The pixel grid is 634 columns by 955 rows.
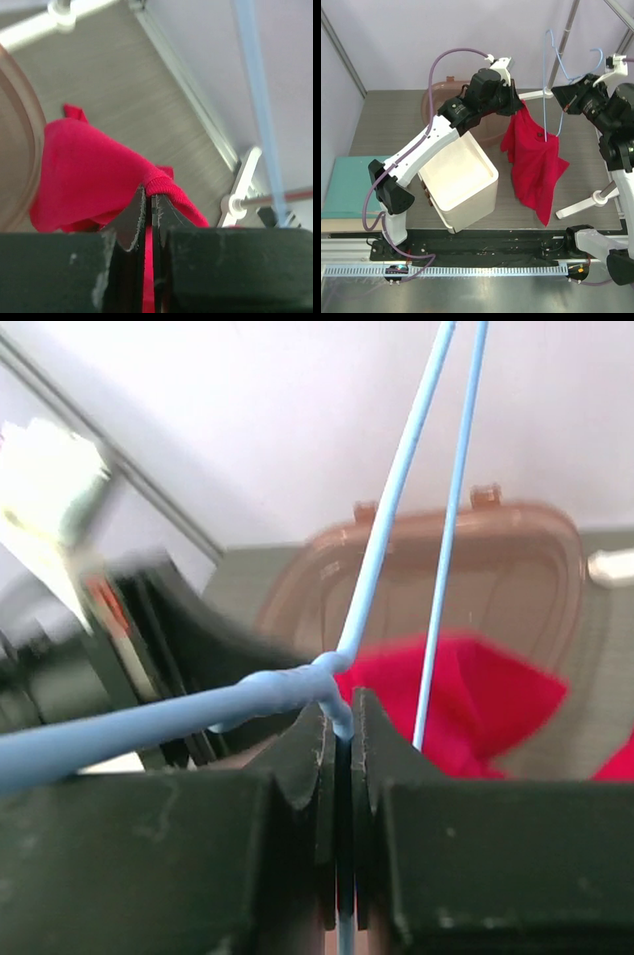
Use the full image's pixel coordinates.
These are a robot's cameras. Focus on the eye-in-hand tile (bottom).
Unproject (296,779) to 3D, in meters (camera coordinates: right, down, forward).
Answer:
(-0.003, 0.022, 0.081)

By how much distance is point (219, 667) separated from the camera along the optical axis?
24.4cm

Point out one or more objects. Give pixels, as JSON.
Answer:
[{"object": "hanger", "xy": [396, 493]}, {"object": "shirt", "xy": [487, 684]}]

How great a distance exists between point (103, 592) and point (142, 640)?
0.024 meters

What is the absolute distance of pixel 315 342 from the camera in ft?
1.930

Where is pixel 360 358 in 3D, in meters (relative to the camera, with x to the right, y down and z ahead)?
(0.049, -0.317, 0.581)

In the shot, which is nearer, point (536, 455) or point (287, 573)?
point (536, 455)

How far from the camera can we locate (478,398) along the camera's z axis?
1.841 feet

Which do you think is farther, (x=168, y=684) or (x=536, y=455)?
(x=536, y=455)

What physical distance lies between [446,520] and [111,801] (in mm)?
679

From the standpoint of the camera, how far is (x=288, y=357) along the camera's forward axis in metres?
0.620

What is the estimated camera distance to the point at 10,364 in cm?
79.7

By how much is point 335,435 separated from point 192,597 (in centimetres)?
53.2

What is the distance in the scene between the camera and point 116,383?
2.573 ft

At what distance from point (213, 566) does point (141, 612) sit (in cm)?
91.7

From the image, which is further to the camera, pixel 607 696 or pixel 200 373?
pixel 200 373

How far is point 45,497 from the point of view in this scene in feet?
0.672

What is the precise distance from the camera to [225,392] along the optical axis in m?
0.713
